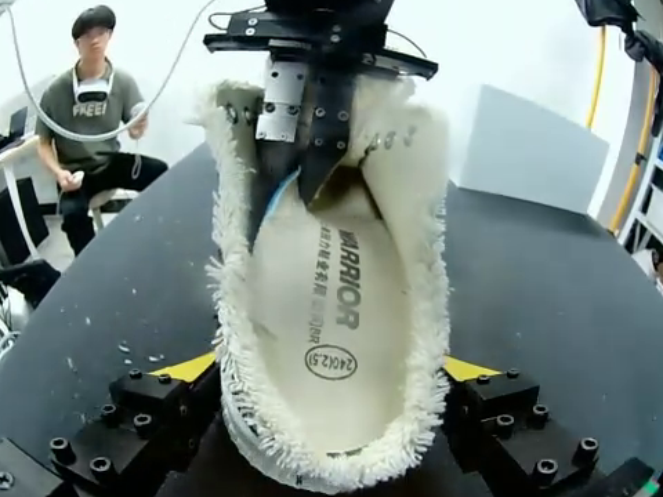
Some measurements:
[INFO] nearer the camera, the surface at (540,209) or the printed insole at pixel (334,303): printed insole at pixel (334,303)
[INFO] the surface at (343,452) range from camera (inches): 2.8
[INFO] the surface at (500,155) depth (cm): 32.2
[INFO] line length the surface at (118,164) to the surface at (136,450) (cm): 131.1
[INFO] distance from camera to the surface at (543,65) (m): 1.038
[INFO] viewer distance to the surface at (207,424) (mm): 85
